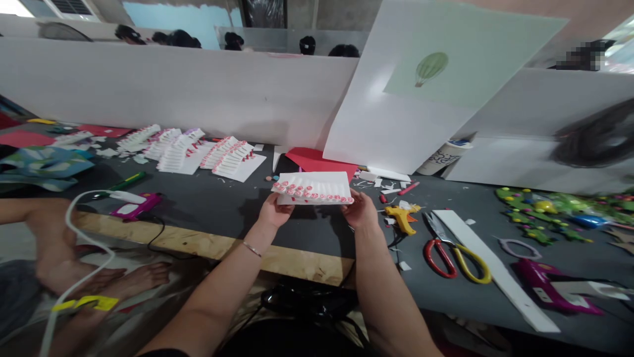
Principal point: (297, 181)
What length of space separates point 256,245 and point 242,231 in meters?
0.10

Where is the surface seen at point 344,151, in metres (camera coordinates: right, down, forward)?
(0.180, -0.151, 0.591)

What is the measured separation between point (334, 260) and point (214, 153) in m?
0.63

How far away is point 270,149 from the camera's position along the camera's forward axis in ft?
2.35

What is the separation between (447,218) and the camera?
46.7 centimetres

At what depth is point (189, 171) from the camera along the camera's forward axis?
1.884 ft

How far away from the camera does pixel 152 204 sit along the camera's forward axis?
45.4cm

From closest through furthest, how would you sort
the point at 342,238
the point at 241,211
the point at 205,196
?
1. the point at 342,238
2. the point at 241,211
3. the point at 205,196

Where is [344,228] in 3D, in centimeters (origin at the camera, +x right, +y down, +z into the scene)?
(13.0, 17.1, 42.6)

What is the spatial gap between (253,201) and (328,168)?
32.1 centimetres

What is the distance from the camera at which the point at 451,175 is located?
0.60 meters

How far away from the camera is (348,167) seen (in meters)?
0.61

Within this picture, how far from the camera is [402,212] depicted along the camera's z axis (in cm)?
44.9

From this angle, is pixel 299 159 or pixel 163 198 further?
pixel 299 159

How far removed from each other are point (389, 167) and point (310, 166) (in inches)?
12.11

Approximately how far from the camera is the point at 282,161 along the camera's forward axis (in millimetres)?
630

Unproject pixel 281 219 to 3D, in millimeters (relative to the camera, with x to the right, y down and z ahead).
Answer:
(-41, 128, 391)

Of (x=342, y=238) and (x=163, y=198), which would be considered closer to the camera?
(x=342, y=238)

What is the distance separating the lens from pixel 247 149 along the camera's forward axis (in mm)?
590

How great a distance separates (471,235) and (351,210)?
347mm

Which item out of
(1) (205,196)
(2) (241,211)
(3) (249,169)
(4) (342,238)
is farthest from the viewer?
(3) (249,169)

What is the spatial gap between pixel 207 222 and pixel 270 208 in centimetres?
19.7

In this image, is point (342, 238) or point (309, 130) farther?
point (309, 130)
